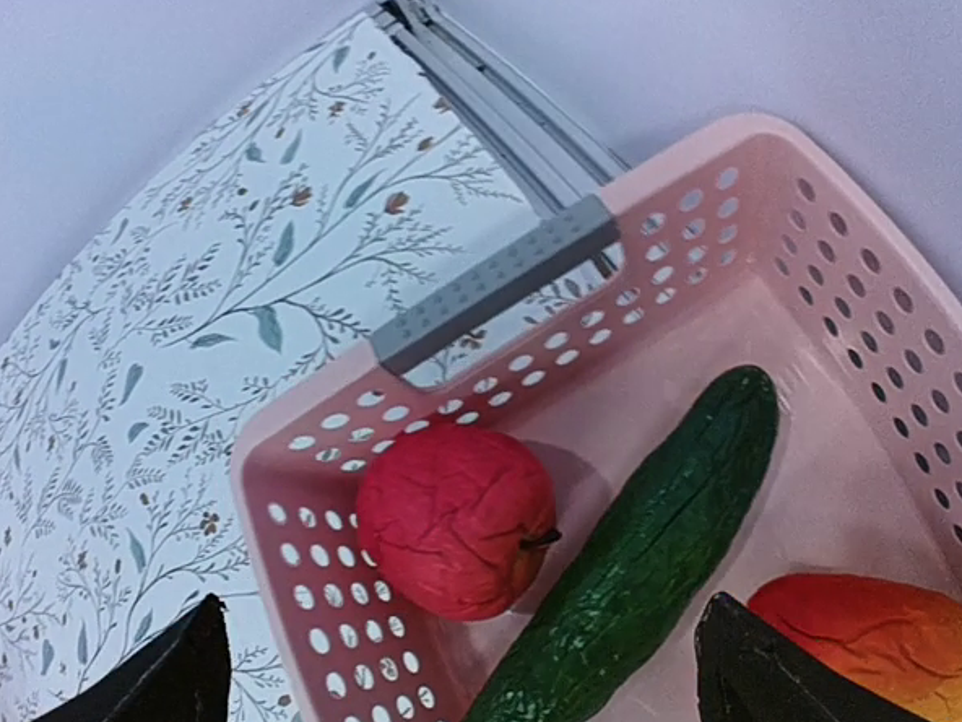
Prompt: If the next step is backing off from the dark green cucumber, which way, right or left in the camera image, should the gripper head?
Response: Left.

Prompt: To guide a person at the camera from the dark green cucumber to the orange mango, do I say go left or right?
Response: Right.

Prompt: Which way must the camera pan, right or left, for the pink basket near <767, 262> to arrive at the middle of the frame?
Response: Right.

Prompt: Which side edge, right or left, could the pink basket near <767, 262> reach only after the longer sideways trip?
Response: Left.

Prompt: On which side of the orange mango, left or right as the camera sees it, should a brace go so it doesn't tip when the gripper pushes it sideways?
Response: Right.

